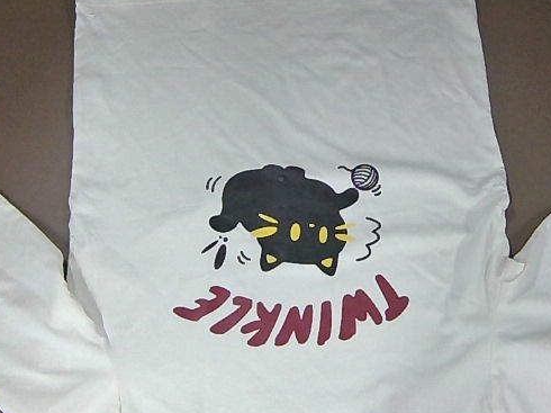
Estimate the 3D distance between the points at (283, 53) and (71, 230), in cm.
32.1
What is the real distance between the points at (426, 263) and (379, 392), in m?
0.146
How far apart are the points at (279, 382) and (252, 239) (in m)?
0.155
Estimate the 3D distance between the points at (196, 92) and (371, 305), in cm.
32.4
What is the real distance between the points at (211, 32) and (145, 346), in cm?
38.9
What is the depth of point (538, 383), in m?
0.788
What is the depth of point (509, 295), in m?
0.816
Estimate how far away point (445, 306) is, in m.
0.816
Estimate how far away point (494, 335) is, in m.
0.803
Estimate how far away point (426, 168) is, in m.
0.886
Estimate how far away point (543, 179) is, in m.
0.891
